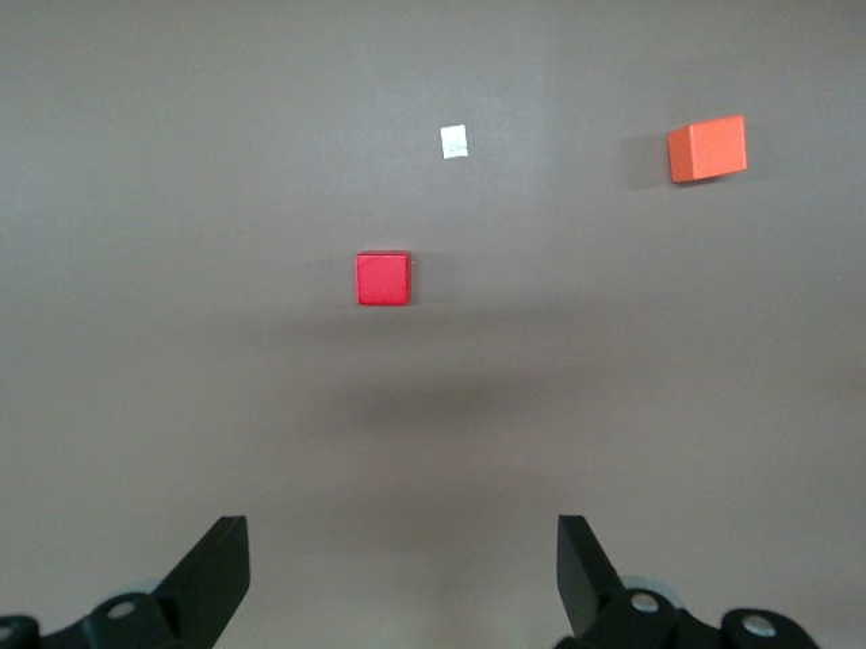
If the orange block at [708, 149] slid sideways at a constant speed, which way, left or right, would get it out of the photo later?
left
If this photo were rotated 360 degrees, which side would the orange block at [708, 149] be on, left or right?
right
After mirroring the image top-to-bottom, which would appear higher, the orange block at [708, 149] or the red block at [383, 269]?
the red block
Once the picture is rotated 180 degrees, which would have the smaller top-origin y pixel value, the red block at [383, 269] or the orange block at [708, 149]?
the red block
